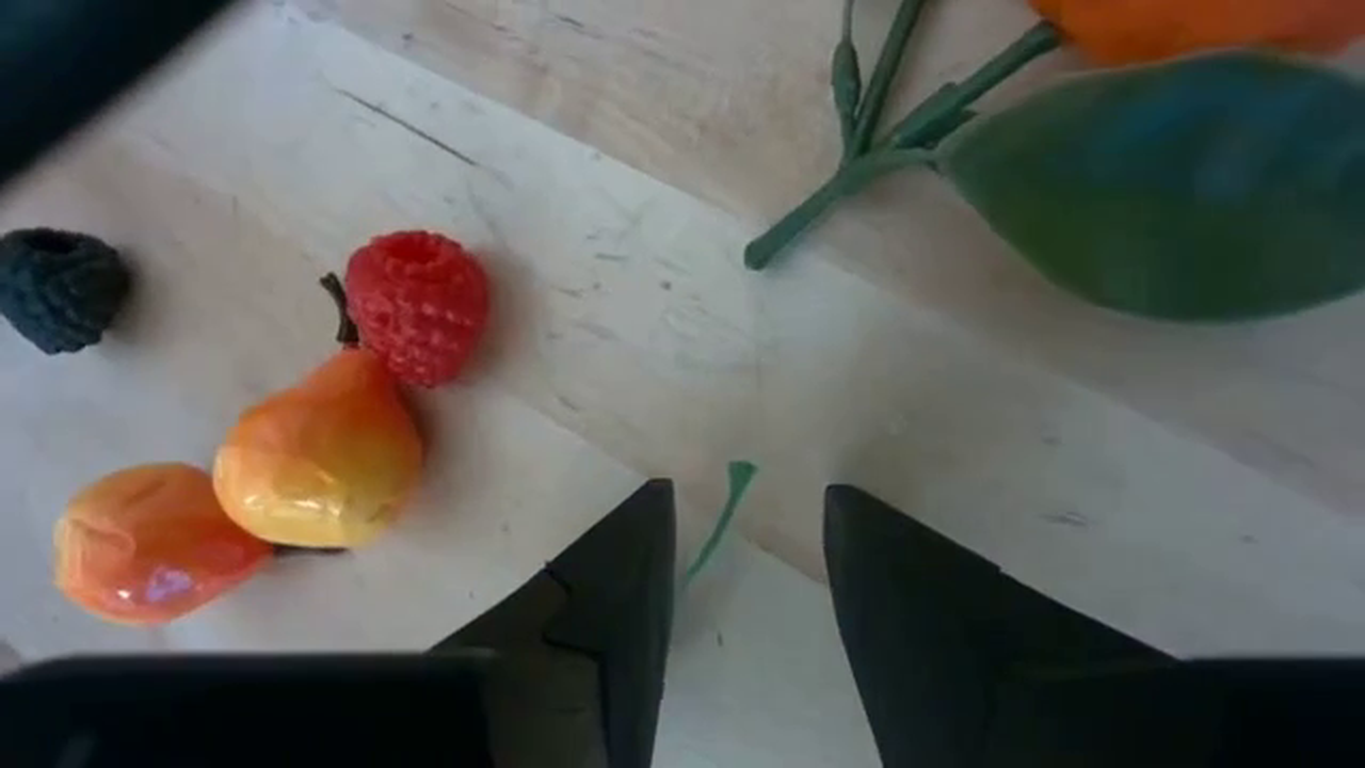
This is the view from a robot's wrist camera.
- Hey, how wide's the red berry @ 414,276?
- 2.4 centimetres
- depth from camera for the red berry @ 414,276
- 10.9 centimetres
